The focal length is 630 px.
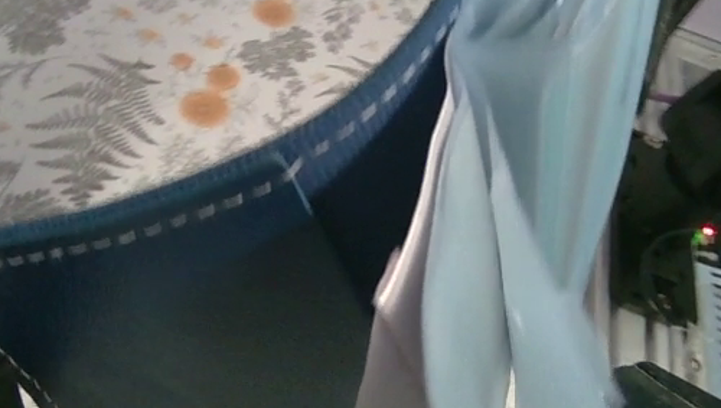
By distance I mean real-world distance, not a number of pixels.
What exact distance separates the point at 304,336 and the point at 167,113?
1.476 ft

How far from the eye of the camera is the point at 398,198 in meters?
0.079

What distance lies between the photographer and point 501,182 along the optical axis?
0.076 m

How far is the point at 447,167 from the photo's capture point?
7.4cm

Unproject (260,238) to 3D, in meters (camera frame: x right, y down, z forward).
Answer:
(-0.013, 0.004, 0.077)

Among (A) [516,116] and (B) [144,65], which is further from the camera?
(B) [144,65]

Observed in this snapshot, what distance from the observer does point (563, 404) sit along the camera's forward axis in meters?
0.081

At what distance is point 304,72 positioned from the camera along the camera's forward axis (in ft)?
1.873

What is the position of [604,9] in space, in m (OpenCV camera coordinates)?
(0.029, -0.024, 0.077)

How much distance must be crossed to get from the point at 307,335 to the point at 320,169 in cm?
2.9

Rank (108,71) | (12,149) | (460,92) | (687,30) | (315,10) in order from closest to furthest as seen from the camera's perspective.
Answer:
1. (460,92)
2. (12,149)
3. (108,71)
4. (315,10)
5. (687,30)

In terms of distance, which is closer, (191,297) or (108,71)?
(191,297)

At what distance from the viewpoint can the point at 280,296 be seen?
0.275ft

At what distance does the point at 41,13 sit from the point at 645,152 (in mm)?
555

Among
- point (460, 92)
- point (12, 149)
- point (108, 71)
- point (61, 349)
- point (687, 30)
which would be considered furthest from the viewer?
point (687, 30)

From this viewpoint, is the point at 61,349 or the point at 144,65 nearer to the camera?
the point at 61,349

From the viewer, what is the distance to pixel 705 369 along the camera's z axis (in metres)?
0.506

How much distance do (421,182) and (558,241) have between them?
0.066 feet

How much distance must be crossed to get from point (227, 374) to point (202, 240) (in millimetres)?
29

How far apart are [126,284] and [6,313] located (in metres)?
0.020

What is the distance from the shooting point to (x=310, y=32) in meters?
0.602

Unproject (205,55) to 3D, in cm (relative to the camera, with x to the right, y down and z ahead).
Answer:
(-14.1, -13.4, 54.8)

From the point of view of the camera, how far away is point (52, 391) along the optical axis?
98 millimetres
